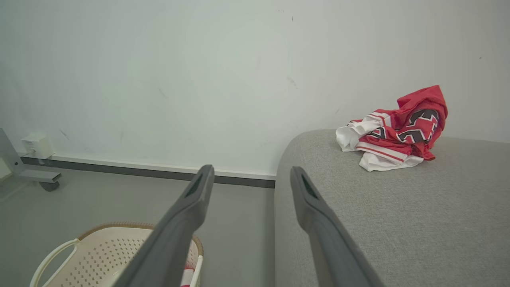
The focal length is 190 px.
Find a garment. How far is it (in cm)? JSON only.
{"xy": [395, 134], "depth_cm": 32.4}
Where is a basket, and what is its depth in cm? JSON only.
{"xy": [106, 246], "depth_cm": 46.7}
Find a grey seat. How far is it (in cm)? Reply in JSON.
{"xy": [424, 213], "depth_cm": 24.4}
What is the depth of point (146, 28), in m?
0.551
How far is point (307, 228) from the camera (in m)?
0.082
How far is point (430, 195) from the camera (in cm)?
26.9
